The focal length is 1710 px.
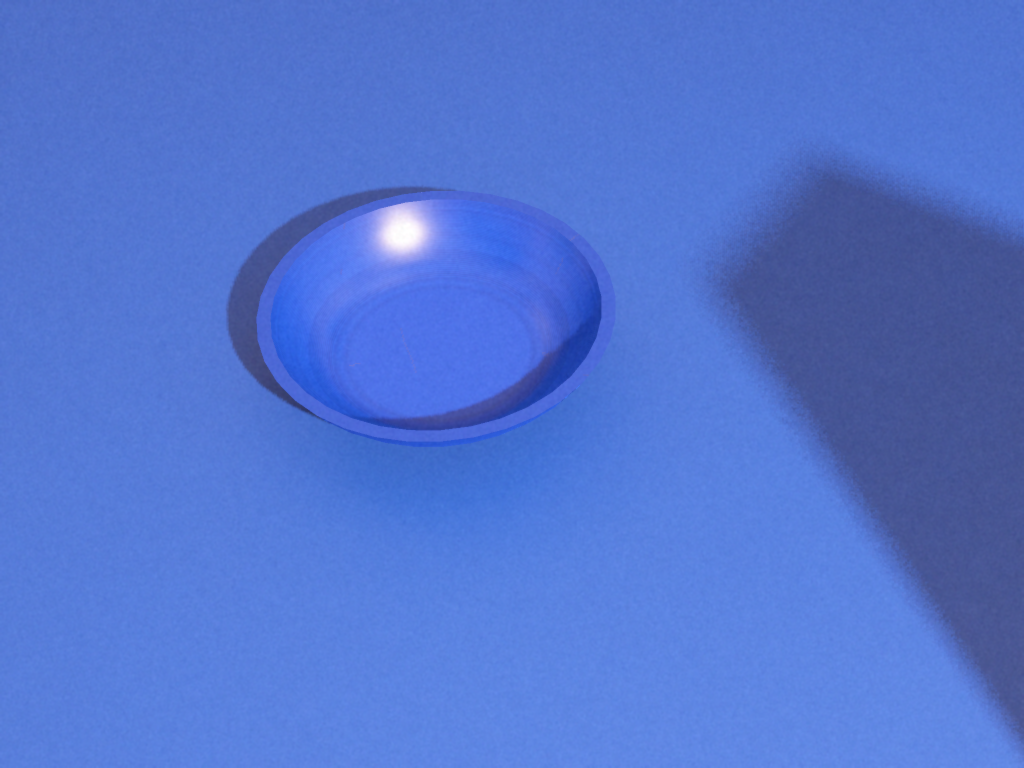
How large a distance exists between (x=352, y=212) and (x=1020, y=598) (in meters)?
0.17

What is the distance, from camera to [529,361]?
37.4 cm

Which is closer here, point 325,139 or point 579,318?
point 579,318

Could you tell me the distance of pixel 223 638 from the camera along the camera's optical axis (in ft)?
1.09

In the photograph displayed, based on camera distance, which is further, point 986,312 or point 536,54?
point 536,54

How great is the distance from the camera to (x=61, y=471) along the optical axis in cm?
36.2

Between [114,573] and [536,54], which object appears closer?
[114,573]

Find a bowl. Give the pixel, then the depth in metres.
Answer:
[436, 317], 0.385 metres

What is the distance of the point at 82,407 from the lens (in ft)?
1.23

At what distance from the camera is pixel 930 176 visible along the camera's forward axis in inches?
16.49

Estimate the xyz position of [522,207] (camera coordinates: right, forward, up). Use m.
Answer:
(0.002, 0.389, 0.040)

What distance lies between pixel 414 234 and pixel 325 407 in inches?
2.42

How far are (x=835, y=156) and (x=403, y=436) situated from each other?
0.484ft

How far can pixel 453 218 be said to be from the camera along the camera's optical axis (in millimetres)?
393

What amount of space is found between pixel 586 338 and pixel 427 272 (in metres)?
0.05

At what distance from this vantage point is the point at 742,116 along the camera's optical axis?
1.435 feet

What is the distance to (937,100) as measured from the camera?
0.44 m

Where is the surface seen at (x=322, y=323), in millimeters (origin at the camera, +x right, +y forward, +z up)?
(-42, 380, 13)
